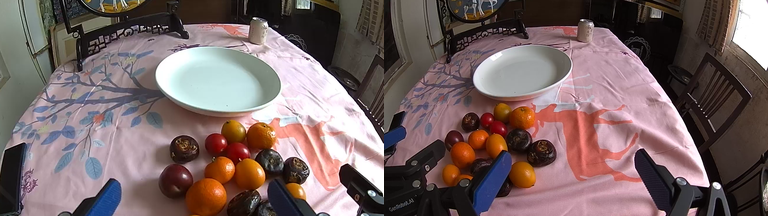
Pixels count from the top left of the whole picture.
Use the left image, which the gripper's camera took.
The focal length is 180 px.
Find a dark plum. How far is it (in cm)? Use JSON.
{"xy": [176, 181], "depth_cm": 19.1}
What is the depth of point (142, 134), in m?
0.279
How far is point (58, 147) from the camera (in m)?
0.255
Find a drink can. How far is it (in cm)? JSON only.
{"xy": [258, 31], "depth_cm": 51.3}
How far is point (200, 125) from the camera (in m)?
0.292
